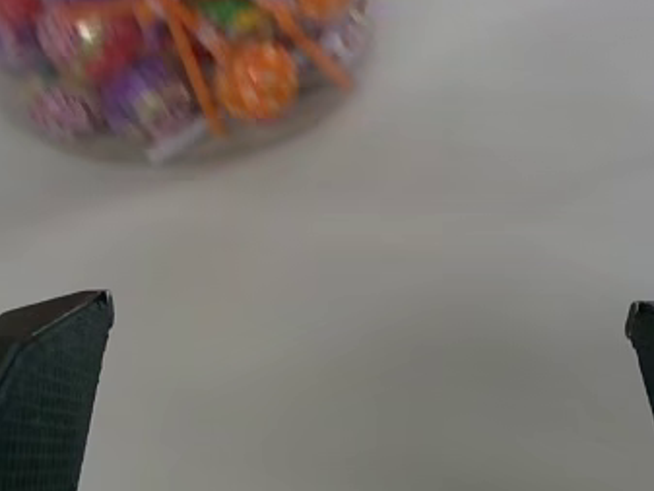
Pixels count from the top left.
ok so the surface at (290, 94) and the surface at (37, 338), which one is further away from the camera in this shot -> surface at (290, 94)
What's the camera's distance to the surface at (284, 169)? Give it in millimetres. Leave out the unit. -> 223
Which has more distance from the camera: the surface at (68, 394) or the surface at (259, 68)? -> surface at (259, 68)
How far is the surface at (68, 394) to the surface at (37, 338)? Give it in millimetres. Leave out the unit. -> 10
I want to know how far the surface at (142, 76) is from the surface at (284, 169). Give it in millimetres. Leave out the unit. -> 47
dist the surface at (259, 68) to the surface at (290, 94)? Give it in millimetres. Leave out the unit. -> 14
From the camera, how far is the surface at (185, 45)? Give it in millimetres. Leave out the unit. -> 211
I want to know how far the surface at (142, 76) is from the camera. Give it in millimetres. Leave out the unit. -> 216
